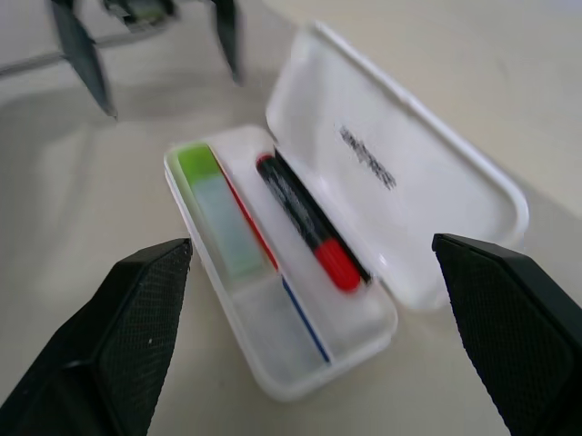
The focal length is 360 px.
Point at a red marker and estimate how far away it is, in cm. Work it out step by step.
Position in the image: (340, 268)
Endpoints: (297, 230), (318, 216)
Apparent size = √((318 - 297)² + (230 - 216)²) = 25 px
Actual size ≈ 1.6 cm
Distance from the camera = focal length · actual size / apparent size = 360 · 1.6 / 25 = 23.0 cm
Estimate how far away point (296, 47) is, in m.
0.268
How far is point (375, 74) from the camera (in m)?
0.217
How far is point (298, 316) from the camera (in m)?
0.215
